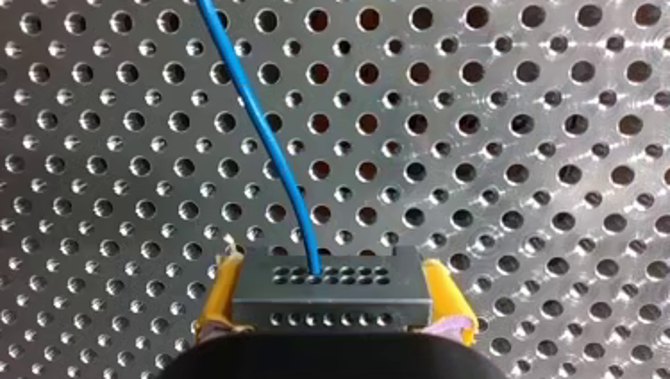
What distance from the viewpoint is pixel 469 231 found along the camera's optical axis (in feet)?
0.757

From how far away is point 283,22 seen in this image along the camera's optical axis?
0.213 m

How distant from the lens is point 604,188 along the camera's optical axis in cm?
22.0

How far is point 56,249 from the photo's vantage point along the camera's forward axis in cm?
25.5

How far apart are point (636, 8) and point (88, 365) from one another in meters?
0.293

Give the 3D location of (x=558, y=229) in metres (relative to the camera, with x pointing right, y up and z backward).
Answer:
(0.093, -0.017, -0.227)

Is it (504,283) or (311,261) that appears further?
(504,283)

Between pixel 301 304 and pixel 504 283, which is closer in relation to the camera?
pixel 301 304

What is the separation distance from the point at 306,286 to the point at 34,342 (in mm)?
226

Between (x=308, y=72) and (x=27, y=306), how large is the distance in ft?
0.606

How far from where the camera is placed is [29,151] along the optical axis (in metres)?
0.241

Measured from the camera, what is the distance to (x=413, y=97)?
216 mm

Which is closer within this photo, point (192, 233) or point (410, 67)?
point (410, 67)

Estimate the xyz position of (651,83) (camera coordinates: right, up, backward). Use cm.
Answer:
(11.9, 4.0, -20.6)

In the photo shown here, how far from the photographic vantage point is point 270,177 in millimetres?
233

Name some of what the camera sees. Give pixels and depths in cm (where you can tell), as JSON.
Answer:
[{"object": "perforated desk", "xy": [524, 149], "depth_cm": 21.8}, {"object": "blue cable", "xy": [258, 124]}, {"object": "grey connector", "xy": [329, 277], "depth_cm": 11.5}]

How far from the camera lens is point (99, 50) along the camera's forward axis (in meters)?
0.226
